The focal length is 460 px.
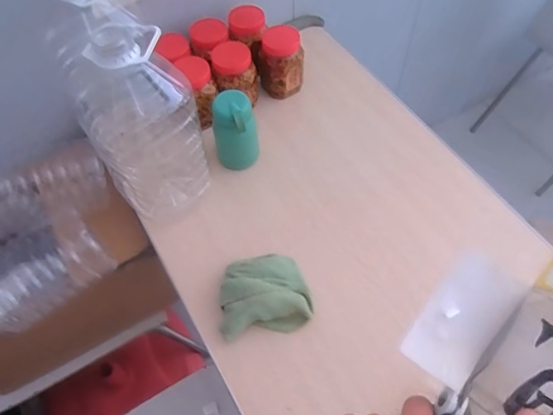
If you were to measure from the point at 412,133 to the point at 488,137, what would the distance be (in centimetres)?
112.7

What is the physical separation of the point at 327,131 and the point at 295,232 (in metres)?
0.241

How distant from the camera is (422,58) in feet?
5.134

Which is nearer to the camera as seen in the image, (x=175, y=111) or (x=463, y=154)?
(x=175, y=111)

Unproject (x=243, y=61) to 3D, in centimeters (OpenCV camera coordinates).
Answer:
(-6.0, -26.4, 84.0)

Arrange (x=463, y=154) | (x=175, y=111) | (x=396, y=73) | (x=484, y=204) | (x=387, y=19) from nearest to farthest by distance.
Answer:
(x=175, y=111) < (x=484, y=204) < (x=387, y=19) < (x=396, y=73) < (x=463, y=154)

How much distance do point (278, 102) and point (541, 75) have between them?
5.045 ft

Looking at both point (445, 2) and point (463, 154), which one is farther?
point (463, 154)

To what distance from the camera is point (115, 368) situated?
46.95 inches

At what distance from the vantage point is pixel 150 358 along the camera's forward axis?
4.039 ft

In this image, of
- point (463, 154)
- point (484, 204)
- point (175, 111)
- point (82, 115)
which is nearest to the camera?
point (175, 111)

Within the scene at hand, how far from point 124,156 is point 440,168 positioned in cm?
54.7

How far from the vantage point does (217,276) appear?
734 millimetres

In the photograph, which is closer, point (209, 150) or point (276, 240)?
point (276, 240)

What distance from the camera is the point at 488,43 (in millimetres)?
1511

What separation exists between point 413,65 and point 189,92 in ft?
3.827

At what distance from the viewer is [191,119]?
659mm

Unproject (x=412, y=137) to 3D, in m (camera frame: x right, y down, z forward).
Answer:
(0.253, -0.130, 0.859)

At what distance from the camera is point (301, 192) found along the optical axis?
82.7 centimetres

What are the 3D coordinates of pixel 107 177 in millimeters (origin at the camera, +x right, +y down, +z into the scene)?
(-297, -53, 816)

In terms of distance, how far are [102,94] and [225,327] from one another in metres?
0.383

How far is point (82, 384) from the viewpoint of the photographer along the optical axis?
1157mm

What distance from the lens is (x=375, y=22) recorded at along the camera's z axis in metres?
1.257
